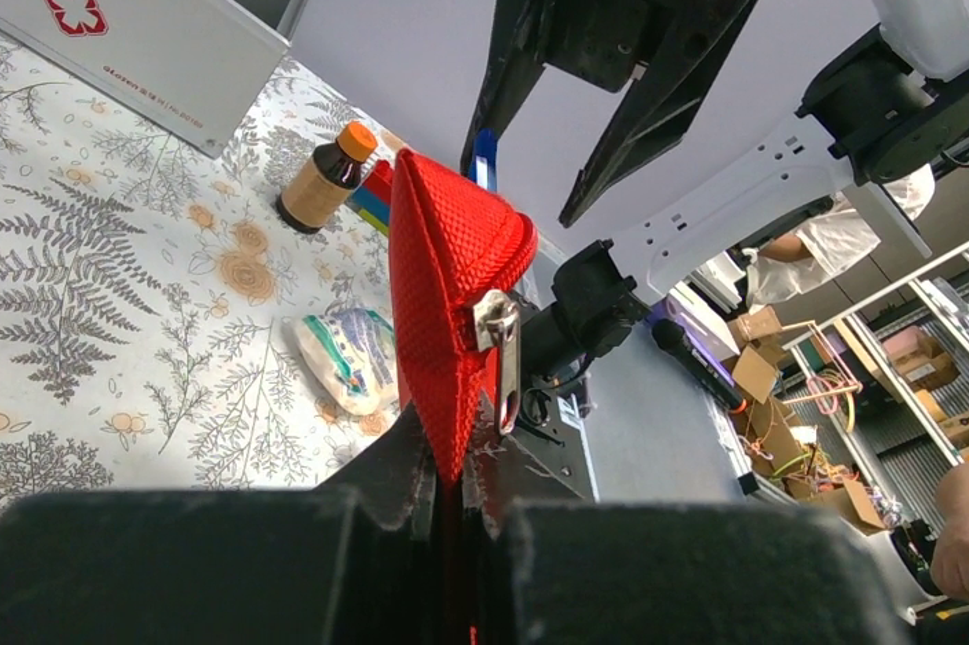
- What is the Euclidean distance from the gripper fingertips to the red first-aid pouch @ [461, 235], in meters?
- 0.06 meters
